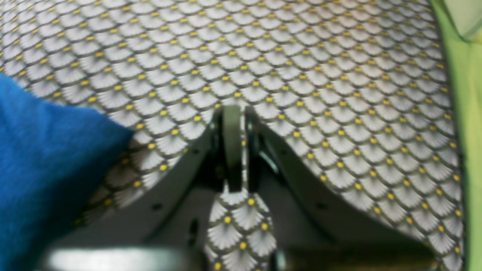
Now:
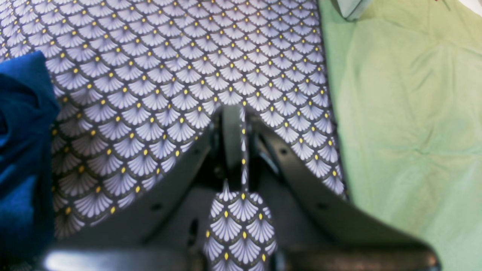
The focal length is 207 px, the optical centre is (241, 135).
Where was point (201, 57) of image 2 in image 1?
[314, 65]
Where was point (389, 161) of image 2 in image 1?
out of view
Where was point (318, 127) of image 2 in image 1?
[443, 158]
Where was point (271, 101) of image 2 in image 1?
[389, 122]
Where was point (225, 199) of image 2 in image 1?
hidden
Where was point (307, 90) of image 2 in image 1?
[429, 113]
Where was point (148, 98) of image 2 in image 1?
[262, 105]
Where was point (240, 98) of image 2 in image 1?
[355, 114]
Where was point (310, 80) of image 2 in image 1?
[431, 101]
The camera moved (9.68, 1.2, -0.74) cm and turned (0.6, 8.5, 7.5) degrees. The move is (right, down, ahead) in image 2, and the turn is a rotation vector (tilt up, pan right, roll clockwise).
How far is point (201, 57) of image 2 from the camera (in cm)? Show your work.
Same point in image 1: (314, 65)
Lens distortion: small
With the camera's turn undone = (314, 65) rotated by (-0.6, -8.5, -7.5) degrees = (272, 63)
Shift in x = 272 - 201 = 71 px
Pixels from centre = 272 - 241 = 31 px
Depth = (focal length * move right - pixels from centre * move ahead) / shift = (207 * 9.68 - 31 * (-0.74)) / 71 = (2003.76 - (-22.94)) / 71 = 2026.7 / 71 = 28.5 cm
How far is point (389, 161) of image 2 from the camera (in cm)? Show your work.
Same point in image 1: out of view, so can't triangulate
Depth ~ 28.3 cm
